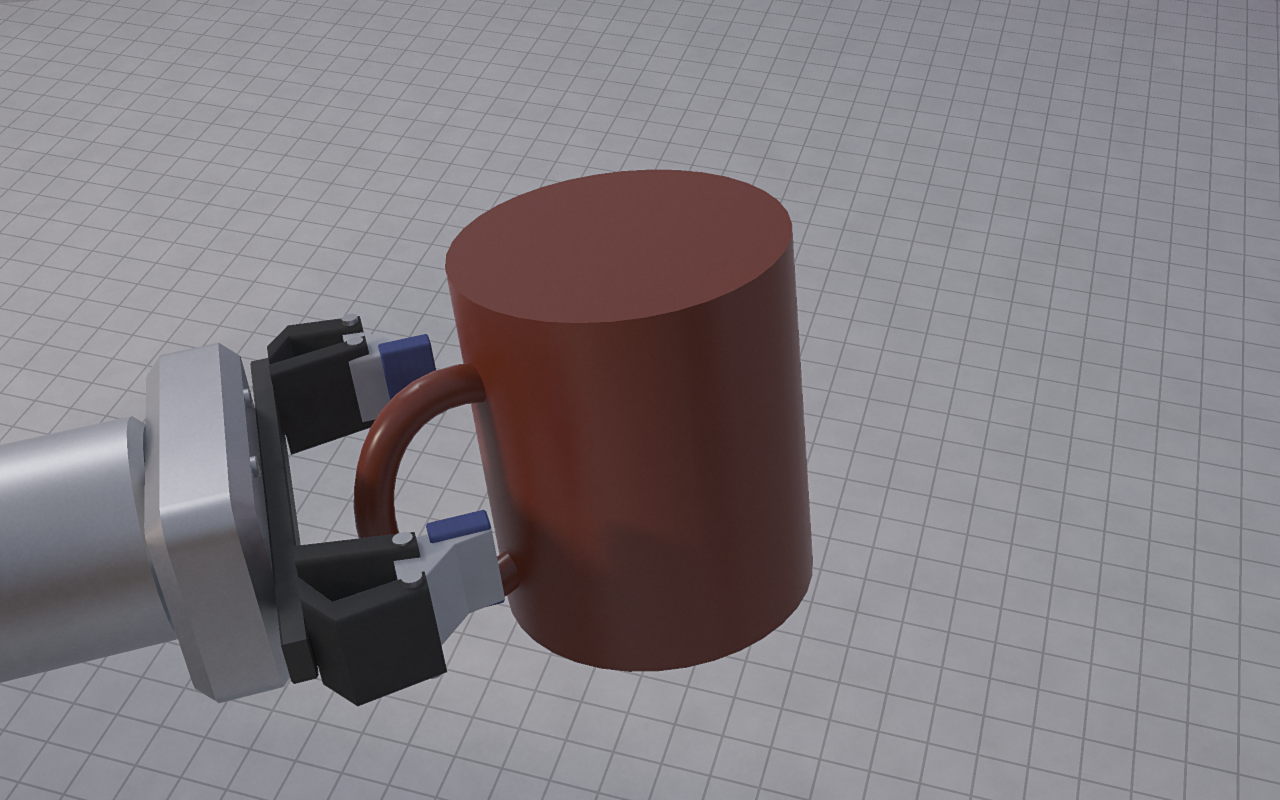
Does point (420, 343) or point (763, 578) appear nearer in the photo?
point (763, 578)

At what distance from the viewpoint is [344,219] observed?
7.314ft

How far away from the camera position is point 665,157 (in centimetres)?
235.0

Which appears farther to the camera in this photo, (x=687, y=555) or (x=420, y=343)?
(x=420, y=343)

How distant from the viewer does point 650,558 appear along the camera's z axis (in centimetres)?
38.1

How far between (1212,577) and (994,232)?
66.1cm

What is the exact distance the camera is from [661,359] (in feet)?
1.161

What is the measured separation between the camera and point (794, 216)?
223.6 cm

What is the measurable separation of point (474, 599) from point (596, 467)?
0.137ft

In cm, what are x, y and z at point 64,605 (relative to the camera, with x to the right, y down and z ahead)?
(-13.2, 4.7, 36.1)

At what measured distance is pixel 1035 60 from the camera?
2568 millimetres

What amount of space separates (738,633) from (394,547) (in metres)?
0.099

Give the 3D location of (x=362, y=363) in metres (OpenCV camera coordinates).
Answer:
(-0.076, -0.010, 0.432)

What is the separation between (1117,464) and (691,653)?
155.9cm

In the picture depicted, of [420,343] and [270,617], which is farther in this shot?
[420,343]

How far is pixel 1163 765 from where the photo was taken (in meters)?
1.539

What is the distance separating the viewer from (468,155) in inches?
92.67

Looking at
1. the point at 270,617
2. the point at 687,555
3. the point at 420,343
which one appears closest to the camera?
the point at 270,617

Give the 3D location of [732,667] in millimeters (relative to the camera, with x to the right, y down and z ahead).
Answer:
(96, 278, 1629)

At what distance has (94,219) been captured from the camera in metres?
2.229

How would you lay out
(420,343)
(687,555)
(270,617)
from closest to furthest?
(270,617) < (687,555) < (420,343)

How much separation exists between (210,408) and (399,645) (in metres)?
0.085

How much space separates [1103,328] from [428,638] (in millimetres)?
1832
